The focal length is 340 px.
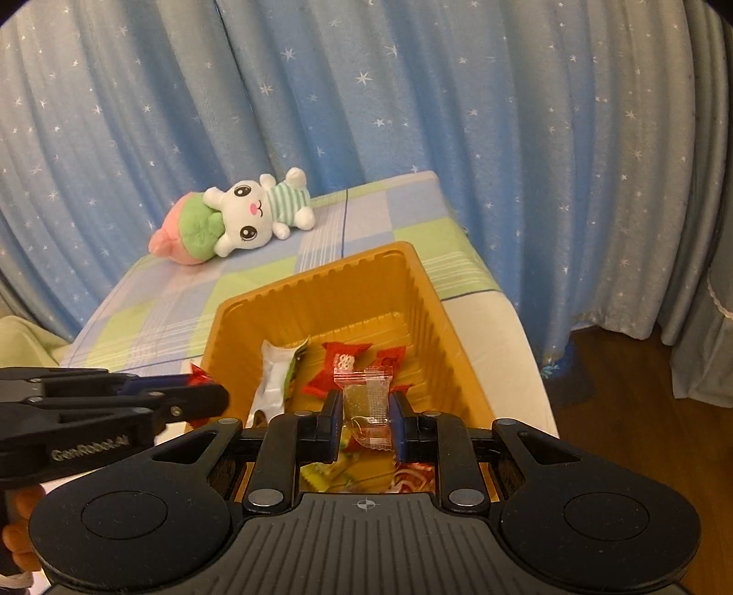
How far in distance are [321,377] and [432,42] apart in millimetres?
703

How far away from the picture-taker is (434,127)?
0.665 m

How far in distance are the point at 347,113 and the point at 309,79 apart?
0.123 m

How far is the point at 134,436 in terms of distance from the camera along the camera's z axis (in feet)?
0.351

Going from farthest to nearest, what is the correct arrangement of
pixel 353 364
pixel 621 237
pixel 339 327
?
pixel 621 237 → pixel 339 327 → pixel 353 364

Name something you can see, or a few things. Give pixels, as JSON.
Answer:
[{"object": "clear-wrapped candy", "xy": [366, 403]}]

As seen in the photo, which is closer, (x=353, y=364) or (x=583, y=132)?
(x=353, y=364)

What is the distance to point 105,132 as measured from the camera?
0.592 meters

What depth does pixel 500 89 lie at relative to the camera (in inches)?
23.54

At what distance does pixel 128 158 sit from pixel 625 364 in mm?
1664

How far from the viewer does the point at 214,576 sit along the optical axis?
0.036m

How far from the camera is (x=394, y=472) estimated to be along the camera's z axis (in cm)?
22.6

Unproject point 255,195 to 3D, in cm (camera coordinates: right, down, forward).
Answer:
(-18.3, -20.4, 53.3)

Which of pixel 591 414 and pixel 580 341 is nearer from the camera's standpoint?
pixel 591 414

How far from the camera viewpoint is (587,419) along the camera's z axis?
0.885 m

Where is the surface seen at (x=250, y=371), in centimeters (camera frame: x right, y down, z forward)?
(-11.6, 5.5, 33.5)

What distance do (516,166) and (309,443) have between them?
0.844 meters

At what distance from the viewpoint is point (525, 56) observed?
0.501 metres
